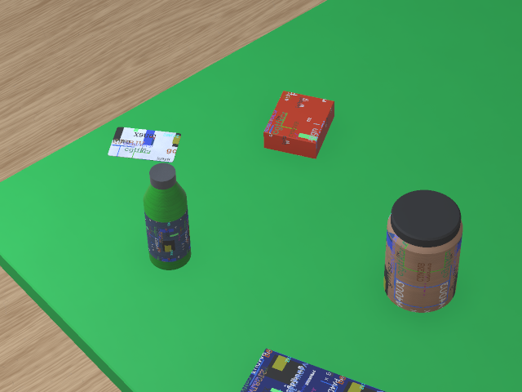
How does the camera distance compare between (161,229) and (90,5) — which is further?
(90,5)

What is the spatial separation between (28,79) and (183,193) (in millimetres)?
1539

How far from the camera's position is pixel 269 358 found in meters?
1.652

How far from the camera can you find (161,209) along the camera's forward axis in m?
1.688

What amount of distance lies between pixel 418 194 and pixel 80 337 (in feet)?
1.373

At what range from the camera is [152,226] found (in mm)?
1713

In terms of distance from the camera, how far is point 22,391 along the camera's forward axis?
8.501 ft

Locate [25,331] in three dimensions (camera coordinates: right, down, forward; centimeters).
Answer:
(-42.8, 24.5, 268.5)

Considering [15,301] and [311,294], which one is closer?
[311,294]

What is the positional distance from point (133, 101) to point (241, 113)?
1.190m

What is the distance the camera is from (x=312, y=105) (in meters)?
1.913

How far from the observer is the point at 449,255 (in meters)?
1.640

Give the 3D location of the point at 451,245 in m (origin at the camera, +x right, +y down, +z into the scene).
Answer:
(0.210, 0.055, 1.633)

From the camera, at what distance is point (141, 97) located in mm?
3119

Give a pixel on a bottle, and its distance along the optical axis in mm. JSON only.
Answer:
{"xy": [166, 219], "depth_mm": 1696}

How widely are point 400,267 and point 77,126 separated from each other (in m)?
1.517

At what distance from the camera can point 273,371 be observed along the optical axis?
1640mm

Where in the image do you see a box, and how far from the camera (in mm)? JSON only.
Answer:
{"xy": [298, 124], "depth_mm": 1889}

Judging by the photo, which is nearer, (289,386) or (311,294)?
(289,386)
